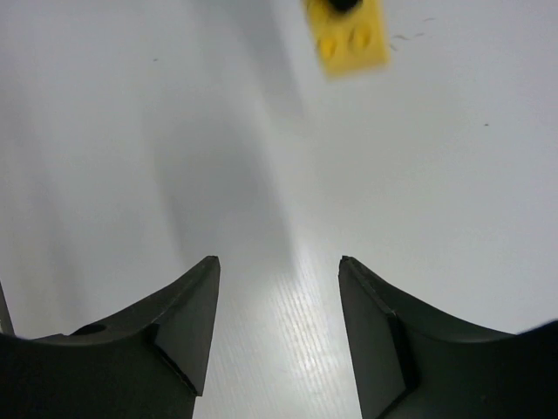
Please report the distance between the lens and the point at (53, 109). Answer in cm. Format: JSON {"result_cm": 35.2}
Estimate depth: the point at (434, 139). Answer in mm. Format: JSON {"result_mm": 380}
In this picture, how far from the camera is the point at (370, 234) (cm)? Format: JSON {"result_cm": 36.8}
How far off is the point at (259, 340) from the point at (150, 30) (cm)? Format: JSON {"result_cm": 34.7}
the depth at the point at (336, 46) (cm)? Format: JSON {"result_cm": 15.3}
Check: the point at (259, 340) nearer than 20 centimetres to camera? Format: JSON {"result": false}
